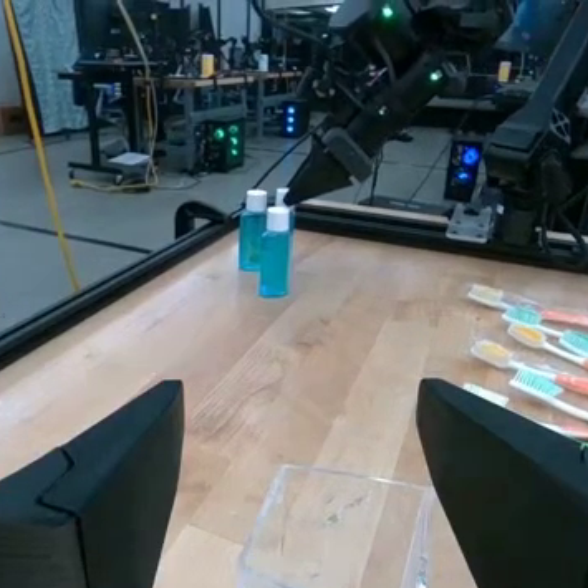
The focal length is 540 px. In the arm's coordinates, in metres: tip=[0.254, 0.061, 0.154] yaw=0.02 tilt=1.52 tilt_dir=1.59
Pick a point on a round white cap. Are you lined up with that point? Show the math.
Round white cap: at (279, 214)
Going straight down, the gripper lands: below the image
Offset right in the image ≈ 0.020 m
Offset up in the image ≈ 0.421 m
Image right, in the arm's axes = (cos(yaw), sin(yaw)) = (cos(0.02), sin(0.02)) = (1.000, 0.020)
Image up, in the arm's axes = (-sin(yaw), cos(yaw)) = (-0.020, 1.000)
Move = offset right · image right + offset up · image up = 0.020 · (1.000, 0.020) + 0.421 · (-0.020, 1.000) = (0.012, 0.421) m
New position = tip + move = (0.254, 0.061) + (0.012, 0.421) = (0.266, 0.482) m
Distance to move = √(0.012² + 0.421²) = 0.421 m
Lined up (within 0.02 m)? 0.421 ≥ 0.02, so no
